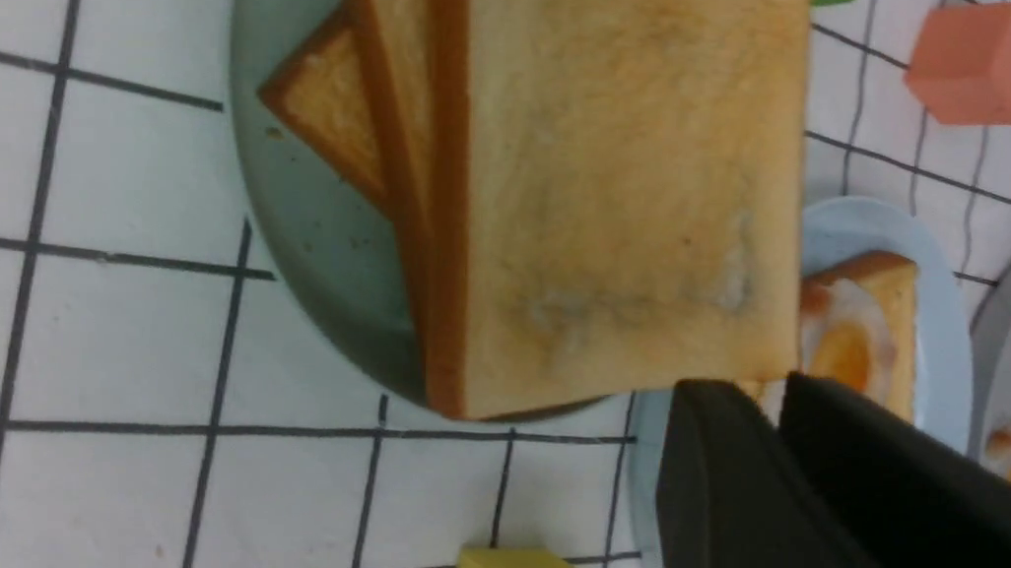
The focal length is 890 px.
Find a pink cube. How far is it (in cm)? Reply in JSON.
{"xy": [973, 77], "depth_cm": 35.6}
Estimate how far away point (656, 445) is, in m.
0.30
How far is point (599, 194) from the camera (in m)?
0.23
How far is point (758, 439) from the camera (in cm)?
9.5
